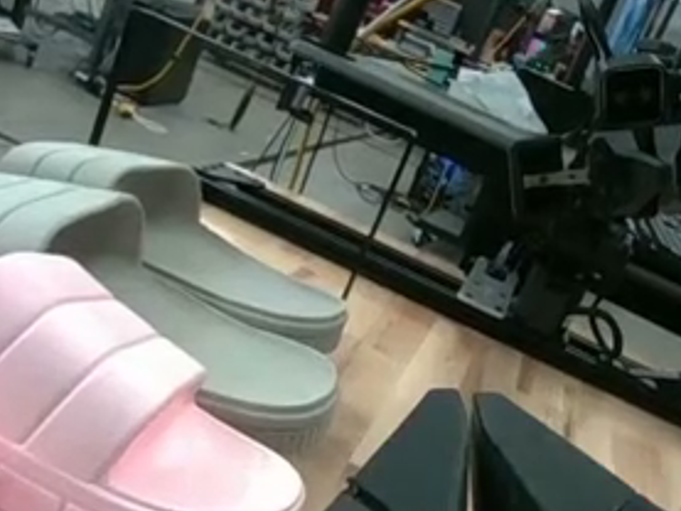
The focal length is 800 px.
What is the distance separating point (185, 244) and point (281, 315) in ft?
0.241

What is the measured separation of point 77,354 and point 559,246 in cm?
56.8

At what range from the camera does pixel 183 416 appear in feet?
0.815

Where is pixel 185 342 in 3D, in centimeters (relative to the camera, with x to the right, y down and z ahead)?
(-6.8, 3.9, 35.5)

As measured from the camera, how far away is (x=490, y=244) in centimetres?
80.3

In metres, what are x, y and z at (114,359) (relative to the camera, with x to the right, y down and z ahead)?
(-0.067, 0.031, 0.241)

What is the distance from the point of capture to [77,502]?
8.31 inches

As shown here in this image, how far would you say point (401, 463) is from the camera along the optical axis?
8.0 centimetres

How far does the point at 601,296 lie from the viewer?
2.432 ft

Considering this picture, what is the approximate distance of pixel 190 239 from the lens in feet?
1.463

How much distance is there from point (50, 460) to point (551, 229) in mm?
592

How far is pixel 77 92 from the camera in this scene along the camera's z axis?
10.287 ft

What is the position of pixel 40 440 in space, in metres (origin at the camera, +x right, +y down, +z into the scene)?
(-0.080, 0.050, 0.216)

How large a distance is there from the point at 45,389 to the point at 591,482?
18.7cm

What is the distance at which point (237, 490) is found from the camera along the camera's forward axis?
23.7cm

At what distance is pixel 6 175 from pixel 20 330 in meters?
0.212

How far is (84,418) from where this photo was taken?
22.6cm

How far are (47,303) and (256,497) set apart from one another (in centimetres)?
8.9
